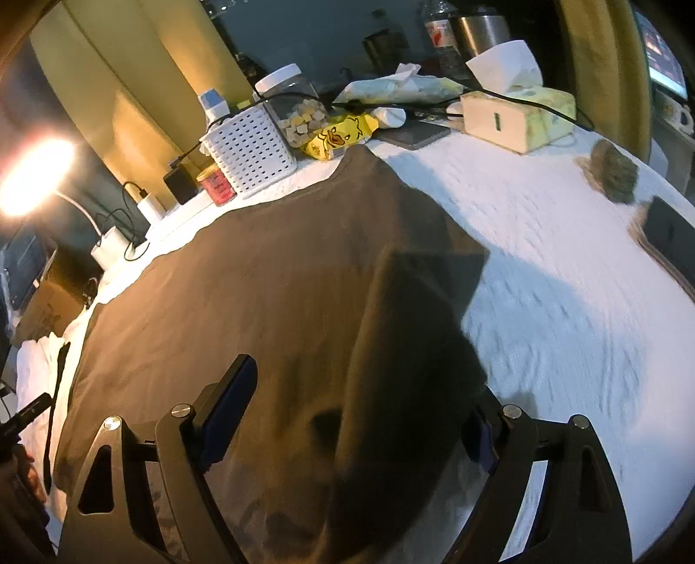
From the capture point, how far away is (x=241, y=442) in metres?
0.120

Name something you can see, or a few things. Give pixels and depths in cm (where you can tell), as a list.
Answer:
- dark phone [671,234]
- tissue box [517,117]: 16.7 cm

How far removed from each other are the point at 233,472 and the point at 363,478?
76 millimetres

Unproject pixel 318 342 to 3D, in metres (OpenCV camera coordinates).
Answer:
(-0.014, 0.032, 0.143)

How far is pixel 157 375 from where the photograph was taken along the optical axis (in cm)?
17.9

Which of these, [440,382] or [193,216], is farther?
[193,216]

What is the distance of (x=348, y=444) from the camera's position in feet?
0.306

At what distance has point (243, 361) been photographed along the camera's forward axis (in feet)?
0.339

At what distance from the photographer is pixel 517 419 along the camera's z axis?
0.210 feet

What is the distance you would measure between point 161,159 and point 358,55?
1.653 feet

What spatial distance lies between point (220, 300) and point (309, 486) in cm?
16.0

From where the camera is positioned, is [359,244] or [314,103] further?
[314,103]

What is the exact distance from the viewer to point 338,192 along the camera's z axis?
0.736ft

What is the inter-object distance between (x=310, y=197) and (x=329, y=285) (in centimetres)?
11.5

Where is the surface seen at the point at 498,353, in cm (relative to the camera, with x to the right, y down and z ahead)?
(7.1, 3.3, 10.6)

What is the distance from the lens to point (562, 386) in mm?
82

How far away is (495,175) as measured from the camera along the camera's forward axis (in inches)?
7.32

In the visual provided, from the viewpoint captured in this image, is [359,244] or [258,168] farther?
[258,168]
